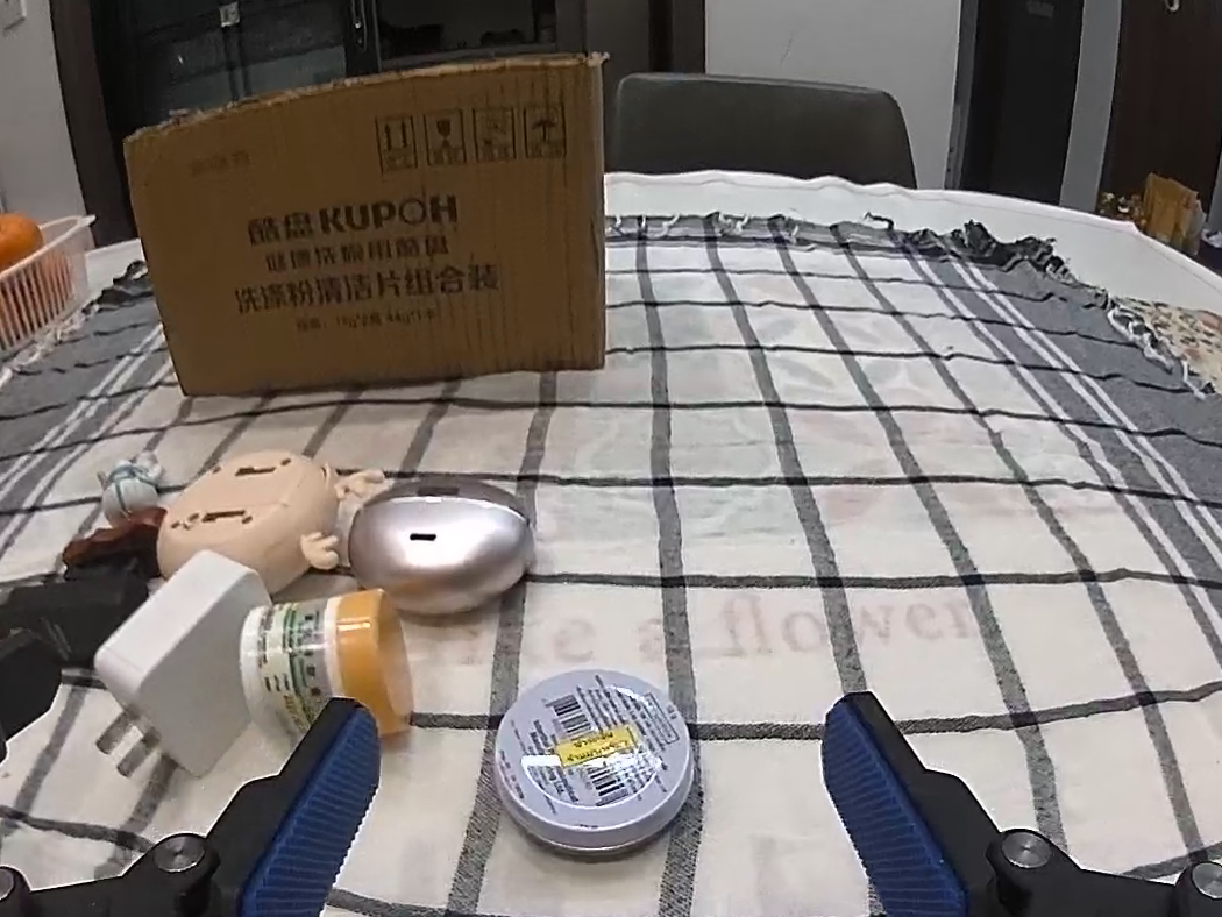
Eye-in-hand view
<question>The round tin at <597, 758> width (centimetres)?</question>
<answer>About 4.8 cm, judging by the image.</answer>
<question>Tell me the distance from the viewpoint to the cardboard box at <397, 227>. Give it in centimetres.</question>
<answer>Around 29.2 cm.</answer>
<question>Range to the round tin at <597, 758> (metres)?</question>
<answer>I'd estimate 0.167 m.</answer>
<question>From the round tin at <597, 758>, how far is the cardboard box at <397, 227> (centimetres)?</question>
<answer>24.2 cm or so.</answer>
